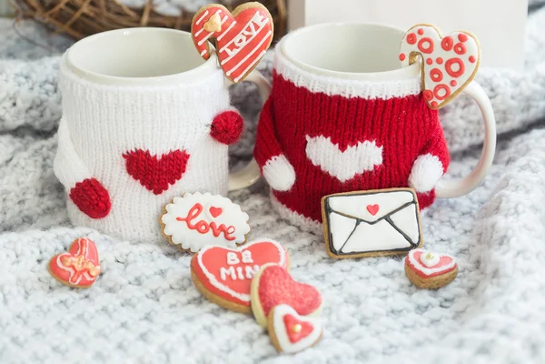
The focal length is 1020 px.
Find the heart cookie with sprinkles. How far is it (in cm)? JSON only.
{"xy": [441, 61], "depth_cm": 48.9}
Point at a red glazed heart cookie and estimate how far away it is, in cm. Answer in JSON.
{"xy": [233, 271], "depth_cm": 47.8}
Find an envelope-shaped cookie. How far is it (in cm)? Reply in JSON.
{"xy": [371, 223], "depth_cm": 50.7}
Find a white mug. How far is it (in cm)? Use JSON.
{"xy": [143, 128], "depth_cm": 50.0}
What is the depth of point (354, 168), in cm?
51.2
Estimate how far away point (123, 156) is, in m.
0.51
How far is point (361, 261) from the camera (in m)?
0.51
